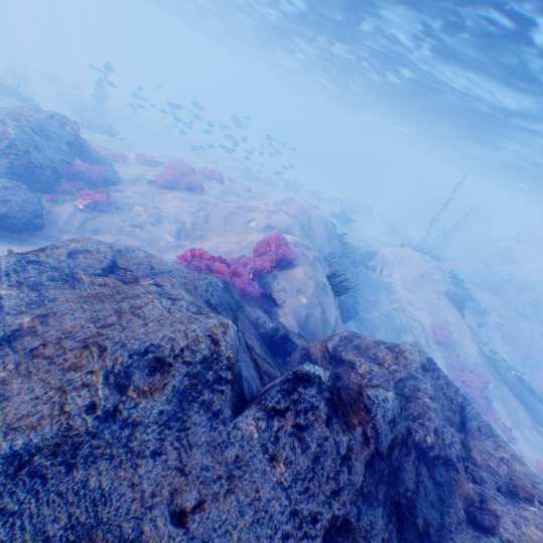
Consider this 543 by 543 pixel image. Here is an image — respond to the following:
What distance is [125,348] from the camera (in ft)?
12.2

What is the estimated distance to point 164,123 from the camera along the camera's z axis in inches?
1670

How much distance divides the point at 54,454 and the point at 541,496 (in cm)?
612

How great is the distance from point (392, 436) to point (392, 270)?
17698 mm

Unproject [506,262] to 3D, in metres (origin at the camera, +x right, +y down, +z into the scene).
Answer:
(23.76, -0.89, 31.19)

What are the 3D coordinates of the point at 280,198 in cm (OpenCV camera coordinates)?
(58, -419, 1871)

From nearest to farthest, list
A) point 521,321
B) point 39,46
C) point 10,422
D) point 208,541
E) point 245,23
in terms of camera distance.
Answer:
point 208,541 < point 10,422 < point 521,321 < point 245,23 < point 39,46

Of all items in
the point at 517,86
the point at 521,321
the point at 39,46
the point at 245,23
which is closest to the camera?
the point at 517,86

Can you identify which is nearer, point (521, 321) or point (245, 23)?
point (521, 321)

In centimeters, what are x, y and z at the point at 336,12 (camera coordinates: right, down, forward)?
(363, -1415, 1753)

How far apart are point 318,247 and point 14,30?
236ft

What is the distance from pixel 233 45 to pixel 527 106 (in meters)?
43.6

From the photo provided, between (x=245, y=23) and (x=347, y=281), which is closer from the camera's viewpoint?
(x=347, y=281)

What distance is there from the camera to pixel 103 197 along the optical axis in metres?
12.3

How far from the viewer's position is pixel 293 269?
29.3 ft

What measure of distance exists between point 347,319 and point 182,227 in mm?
7735

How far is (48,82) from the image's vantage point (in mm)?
32873

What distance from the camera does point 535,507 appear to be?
13.7ft

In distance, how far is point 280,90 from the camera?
73916 millimetres

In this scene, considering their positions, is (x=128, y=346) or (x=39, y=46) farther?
(x=39, y=46)

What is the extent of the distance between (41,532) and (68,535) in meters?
0.18

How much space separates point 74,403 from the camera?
126 inches

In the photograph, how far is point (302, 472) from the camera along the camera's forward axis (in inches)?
129
